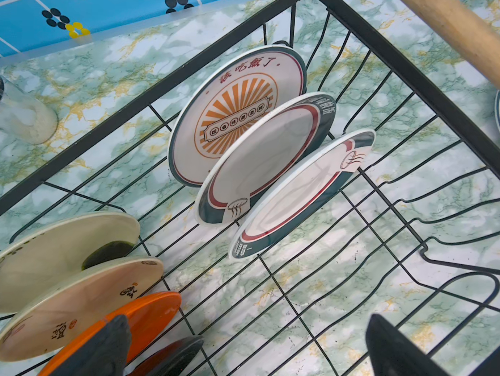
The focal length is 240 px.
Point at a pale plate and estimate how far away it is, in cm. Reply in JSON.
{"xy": [297, 206], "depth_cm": 26.7}
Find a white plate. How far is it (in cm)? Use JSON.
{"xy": [289, 132], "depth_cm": 25.3}
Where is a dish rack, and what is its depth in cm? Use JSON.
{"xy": [408, 214], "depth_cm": 32.4}
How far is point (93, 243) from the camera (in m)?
0.28
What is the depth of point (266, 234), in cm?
27.0
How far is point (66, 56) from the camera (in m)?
0.43
